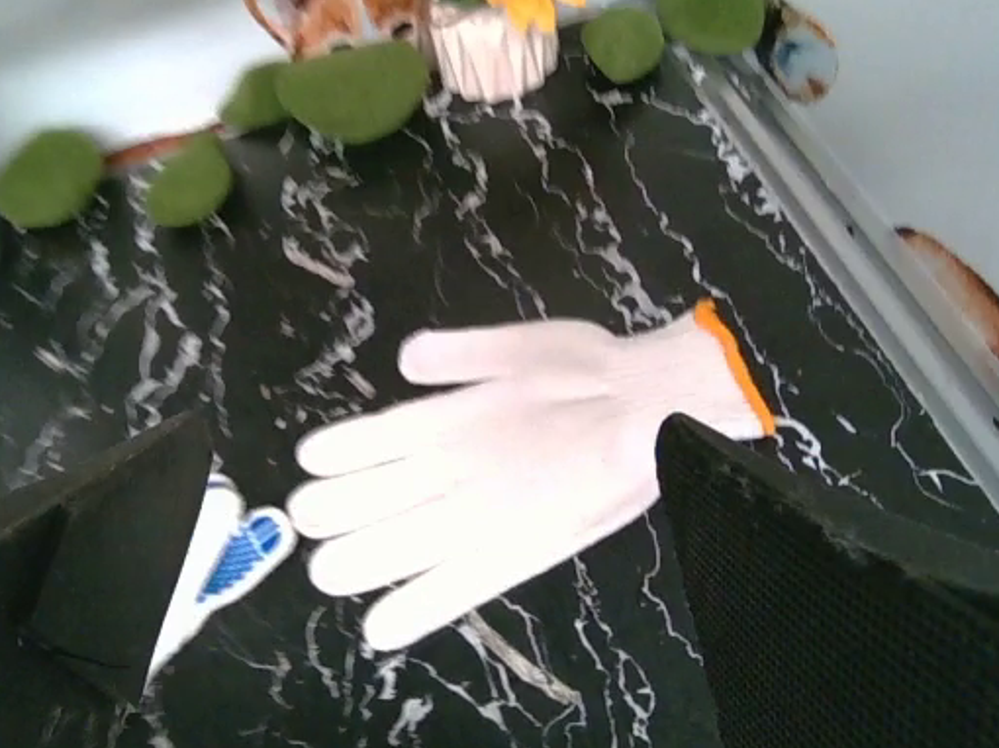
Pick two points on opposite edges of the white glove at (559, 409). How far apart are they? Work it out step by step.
True size ≈ 22.4 cm
Edge pixels: (324, 538), (720, 322)
Apparent size = √((720 − 324)² + (538 − 322)²) = 451 px
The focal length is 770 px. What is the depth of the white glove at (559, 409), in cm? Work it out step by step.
Depth = focal length × true size / apparent size = 770 × 22.4 / 451 = 38.2 cm
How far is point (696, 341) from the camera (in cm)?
38.6
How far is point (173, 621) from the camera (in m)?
0.37
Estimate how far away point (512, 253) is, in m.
0.45
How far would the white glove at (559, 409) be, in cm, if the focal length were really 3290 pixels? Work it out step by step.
Depth = focal length × true size / apparent size = 3290 × 22.4 / 451 = 163.4 cm
